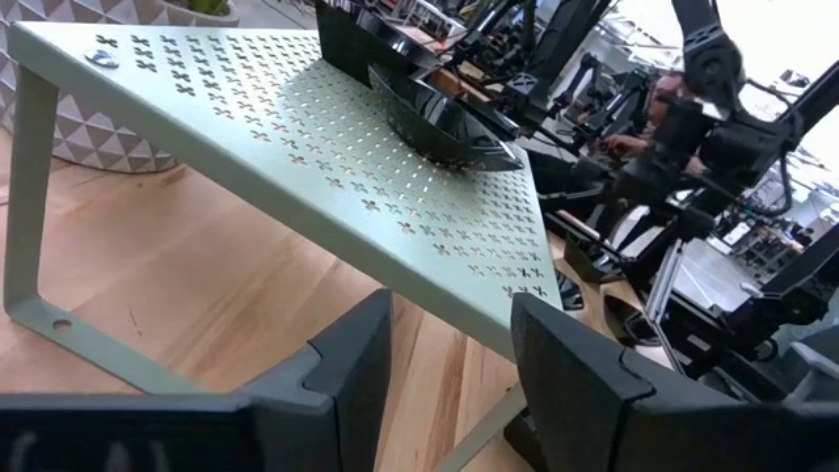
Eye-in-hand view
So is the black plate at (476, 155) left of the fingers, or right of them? right
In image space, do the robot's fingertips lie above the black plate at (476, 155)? no
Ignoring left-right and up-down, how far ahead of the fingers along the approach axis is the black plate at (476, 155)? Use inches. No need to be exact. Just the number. 5
